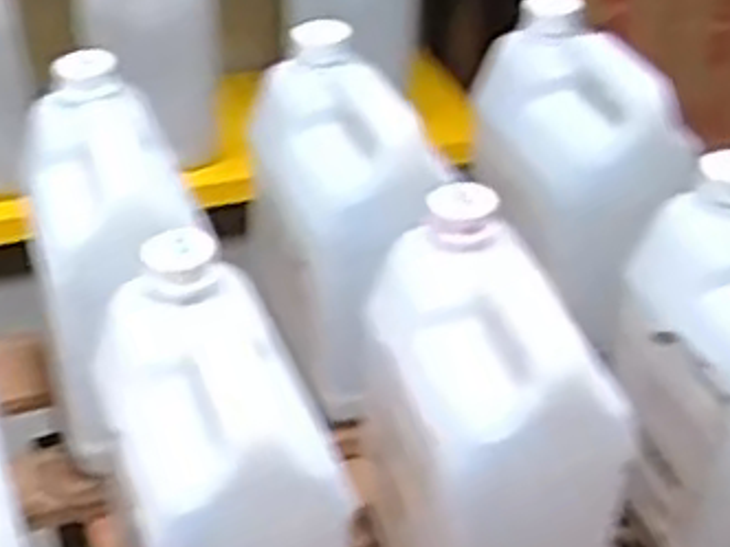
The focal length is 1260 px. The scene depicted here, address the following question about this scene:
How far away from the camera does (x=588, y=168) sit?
104.9 centimetres

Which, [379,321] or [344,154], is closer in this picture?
[379,321]

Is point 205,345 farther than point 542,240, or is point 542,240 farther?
point 542,240

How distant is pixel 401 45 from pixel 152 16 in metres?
0.458

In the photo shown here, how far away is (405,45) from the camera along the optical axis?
7.701 ft

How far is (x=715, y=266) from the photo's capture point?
0.897 m

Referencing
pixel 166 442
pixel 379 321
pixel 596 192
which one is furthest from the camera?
pixel 596 192

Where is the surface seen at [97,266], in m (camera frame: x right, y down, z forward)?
(-0.197, -0.005, 0.919)

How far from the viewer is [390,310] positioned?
848mm

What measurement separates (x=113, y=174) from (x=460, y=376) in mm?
290

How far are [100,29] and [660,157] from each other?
57.35 inches

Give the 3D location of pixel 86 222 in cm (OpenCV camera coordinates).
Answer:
(-20.4, -3.7, 91.3)

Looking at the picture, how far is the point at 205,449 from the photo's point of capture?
697 millimetres

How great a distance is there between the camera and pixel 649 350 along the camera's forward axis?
2.997 ft

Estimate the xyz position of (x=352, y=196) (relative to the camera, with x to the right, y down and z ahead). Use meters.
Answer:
(-0.010, -0.059, 0.975)

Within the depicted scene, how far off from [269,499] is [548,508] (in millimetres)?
210

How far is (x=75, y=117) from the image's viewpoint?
3.005 ft

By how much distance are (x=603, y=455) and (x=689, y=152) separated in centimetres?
31.5

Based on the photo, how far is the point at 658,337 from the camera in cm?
89.7

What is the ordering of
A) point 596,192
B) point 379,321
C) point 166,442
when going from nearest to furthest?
point 166,442 < point 379,321 < point 596,192

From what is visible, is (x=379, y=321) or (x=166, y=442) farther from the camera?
(x=379, y=321)

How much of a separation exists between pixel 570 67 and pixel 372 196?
0.734 feet

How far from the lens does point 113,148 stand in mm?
893
